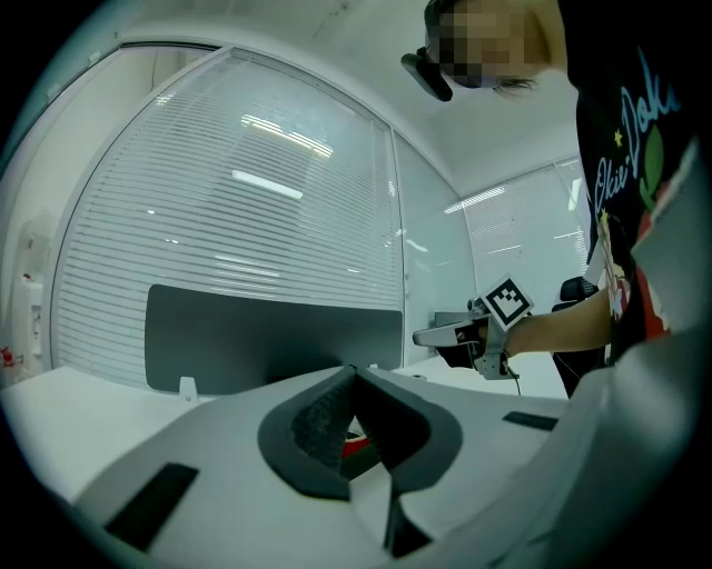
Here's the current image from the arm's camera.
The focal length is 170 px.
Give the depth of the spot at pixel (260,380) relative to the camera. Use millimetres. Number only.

344

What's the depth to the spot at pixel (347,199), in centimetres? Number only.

65.7

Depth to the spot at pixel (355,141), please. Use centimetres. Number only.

75.8

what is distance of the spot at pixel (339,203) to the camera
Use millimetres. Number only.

631

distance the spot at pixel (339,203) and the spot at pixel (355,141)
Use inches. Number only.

18.7

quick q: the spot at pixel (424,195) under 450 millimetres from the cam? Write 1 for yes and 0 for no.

0

